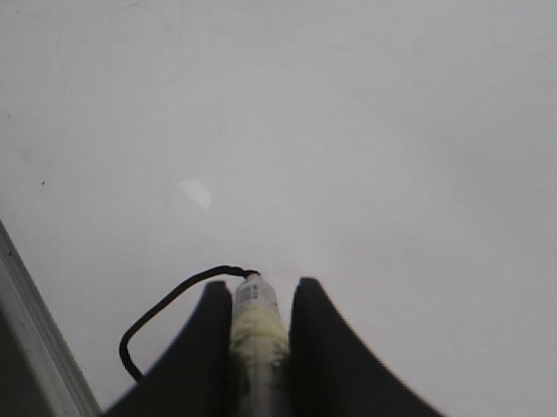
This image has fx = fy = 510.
Prompt: Report the depth value at the spot at pixel <119, 406>. In centimetres, please. Format: JSON
Response: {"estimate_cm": 6.9}

Prompt: At what distance from the camera does the spot at pixel <289, 342> appear? In centimetres, please. Format: JSON
Response: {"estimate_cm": 8.7}

Prompt: Can you see whether the spot at pixel <162, 401> or the spot at pixel <442, 412> is farther from the camera? Format: JSON
Response: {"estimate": "spot at pixel <442, 412>"}

Prompt: Find the distance between the spot at pixel <339, 326> and the camera. In centimetres, please. Format: JSON
Response: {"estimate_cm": 9.3}

